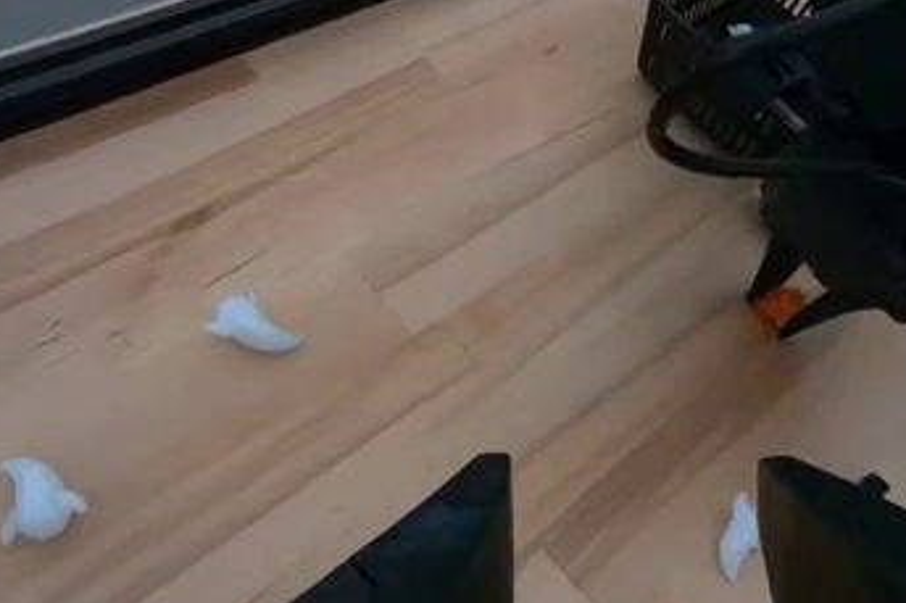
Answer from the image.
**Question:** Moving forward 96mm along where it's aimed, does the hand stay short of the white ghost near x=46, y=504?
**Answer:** yes

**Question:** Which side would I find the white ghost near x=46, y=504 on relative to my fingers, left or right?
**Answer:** left

